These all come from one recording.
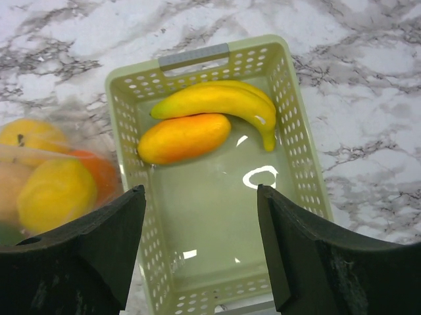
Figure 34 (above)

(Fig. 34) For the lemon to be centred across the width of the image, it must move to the right.
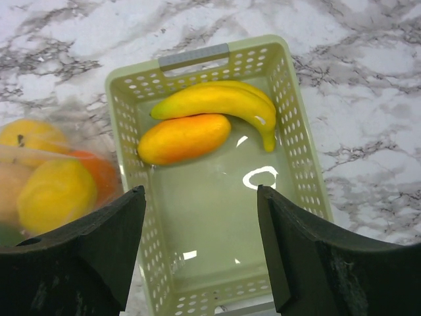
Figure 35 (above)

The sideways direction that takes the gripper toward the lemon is left.
